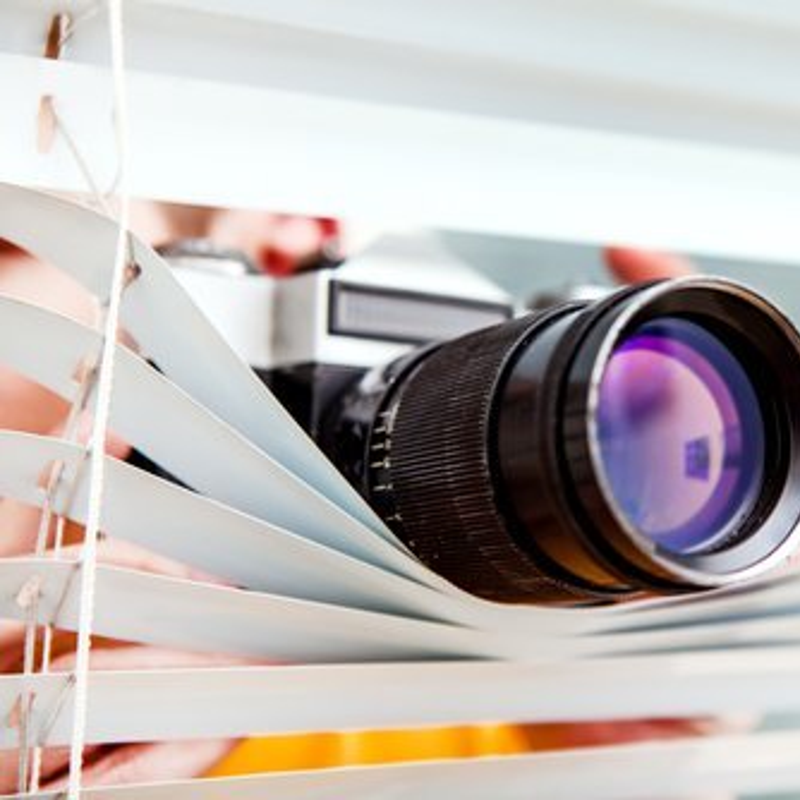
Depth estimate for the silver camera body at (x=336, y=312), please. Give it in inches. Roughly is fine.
22 in.
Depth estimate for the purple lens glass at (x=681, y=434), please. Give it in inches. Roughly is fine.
20 in.
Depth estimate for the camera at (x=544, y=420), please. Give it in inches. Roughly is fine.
18 in.
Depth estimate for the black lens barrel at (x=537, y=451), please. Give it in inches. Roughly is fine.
18 in.
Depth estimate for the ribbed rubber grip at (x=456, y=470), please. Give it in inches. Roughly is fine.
20 in.
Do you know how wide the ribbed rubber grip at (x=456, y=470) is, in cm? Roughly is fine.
5 cm.
